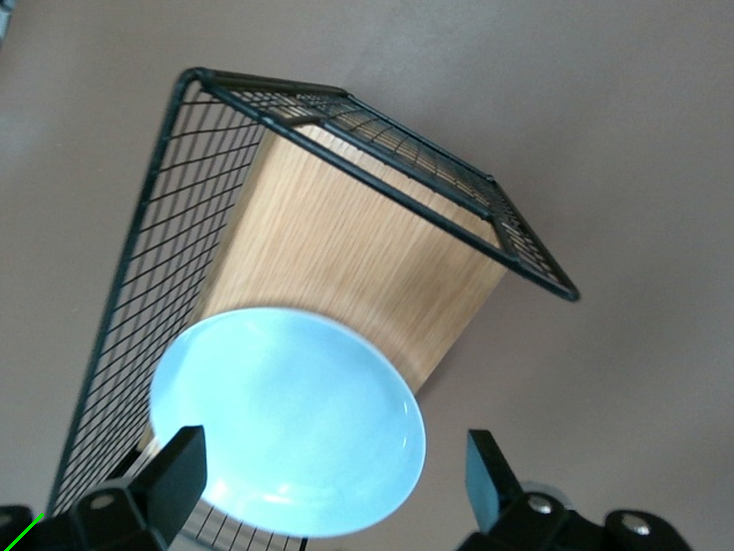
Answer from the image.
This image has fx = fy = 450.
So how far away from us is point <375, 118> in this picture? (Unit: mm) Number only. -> 357
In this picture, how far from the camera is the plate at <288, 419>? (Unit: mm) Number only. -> 304
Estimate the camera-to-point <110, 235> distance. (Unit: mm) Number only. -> 457
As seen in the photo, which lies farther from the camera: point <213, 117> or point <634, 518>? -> point <213, 117>
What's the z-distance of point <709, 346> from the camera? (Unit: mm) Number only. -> 415
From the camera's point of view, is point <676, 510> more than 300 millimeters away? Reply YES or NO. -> YES
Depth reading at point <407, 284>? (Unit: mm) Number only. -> 266
